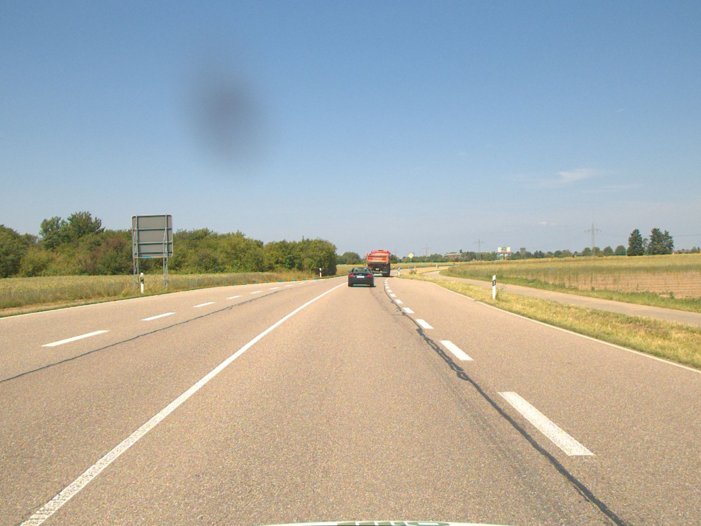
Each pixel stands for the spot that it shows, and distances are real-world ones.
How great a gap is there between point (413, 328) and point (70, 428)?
466 inches

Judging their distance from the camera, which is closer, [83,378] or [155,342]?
[83,378]

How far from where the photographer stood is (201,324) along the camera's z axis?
1787 centimetres

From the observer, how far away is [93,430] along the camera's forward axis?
21.4ft

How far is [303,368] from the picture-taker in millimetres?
10451

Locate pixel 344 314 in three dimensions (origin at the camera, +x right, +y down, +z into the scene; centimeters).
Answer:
(-20, 154, 2208)

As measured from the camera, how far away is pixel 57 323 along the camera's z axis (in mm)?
18239

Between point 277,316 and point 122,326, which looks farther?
point 277,316

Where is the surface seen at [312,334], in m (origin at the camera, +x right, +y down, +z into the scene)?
(-0.84, 1.51, 15.74)

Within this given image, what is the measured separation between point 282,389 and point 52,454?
3.43 metres

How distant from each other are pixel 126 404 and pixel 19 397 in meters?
1.44

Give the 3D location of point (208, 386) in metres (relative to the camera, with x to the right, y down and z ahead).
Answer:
(-1.77, 1.48, 8.88)

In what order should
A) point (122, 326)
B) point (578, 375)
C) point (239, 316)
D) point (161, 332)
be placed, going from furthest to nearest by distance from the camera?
point (239, 316)
point (122, 326)
point (161, 332)
point (578, 375)

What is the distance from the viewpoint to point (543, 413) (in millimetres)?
7486

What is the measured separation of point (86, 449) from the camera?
5846 mm

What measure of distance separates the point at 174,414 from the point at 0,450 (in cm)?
177

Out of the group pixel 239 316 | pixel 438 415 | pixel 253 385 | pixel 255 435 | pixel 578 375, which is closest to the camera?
pixel 255 435

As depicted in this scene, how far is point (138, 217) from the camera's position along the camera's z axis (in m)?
40.9

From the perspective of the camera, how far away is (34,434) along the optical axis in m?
6.35

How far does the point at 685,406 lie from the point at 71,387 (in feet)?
23.7

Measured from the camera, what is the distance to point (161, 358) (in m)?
11.5

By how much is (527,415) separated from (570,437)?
0.93 meters
